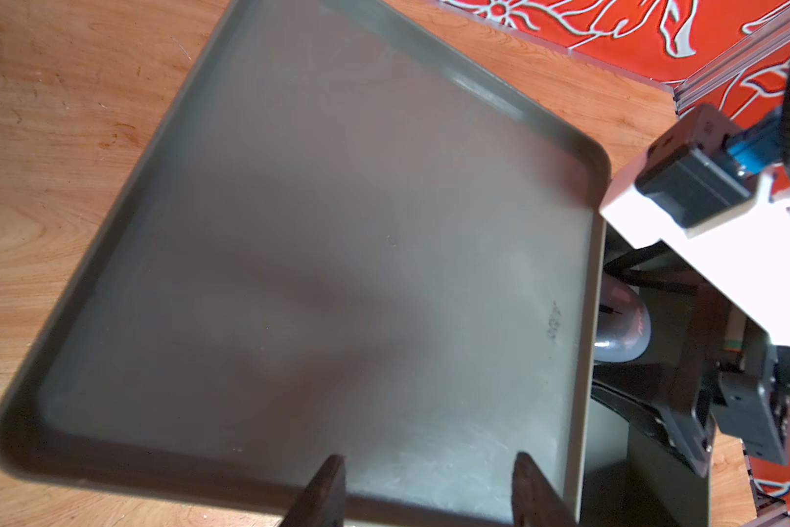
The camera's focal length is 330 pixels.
Q1. gripper to the metal tray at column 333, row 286: go left or go right?
A1. left

Q2. The metal tray relative to the end effector axis, up/down, as seen from the wrist camera, in inches? Roughly is fine. Just the number. Count up as positive.
A2. 1

